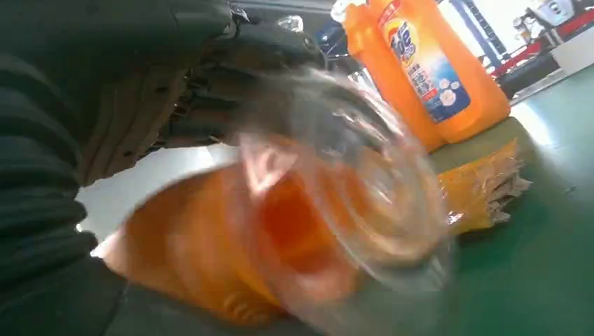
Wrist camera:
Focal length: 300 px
Q1. What's the depth of the spot at (457, 65) in this frame?
[1] 38.7 centimeters
[2] 9.6 centimeters
[3] 4.8 centimeters
[4] 19.3 centimeters
A1. [1]

Q2. From this vantage point, how far off is the spot at (465, 119)?
[1] 78.6 centimeters
[2] 38.7 centimeters
A2. [2]

Q3. Estimate depth: the spot at (416, 75).
[1] 41.4 centimeters
[2] 18.9 centimeters
[3] 4.0 centimeters
[4] 8.7 centimeters
A3. [1]

Q4. How far away does the spot at (464, 109) sit from the point where this was shot?
[1] 38.7 centimeters
[2] 77.2 centimeters
A4. [1]

Q5. Tell me the distance between the camera and the spot at (421, 64).
[1] 40.8 centimeters
[2] 14.1 centimeters
[3] 24.0 centimeters
[4] 8.3 centimeters
A5. [1]

Q6. What's the length of the vector from the spot at (416, 75) to the spot at (464, 109)?
[1] 26.9 centimeters
[2] 7.9 centimeters
[3] 14.6 centimeters
[4] 4.3 centimeters
A6. [2]

Q7. i need the depth for the spot at (375, 18)
[1] 21.4 centimeters
[2] 43.7 centimeters
[3] 182.4 centimeters
[4] 89.3 centimeters
A7. [2]

Q8. Give me the range from the camera to the spot at (421, 65).
[1] 21.2 centimeters
[2] 78.6 centimeters
[3] 11.0 centimeters
[4] 40.8 centimeters
A8. [4]

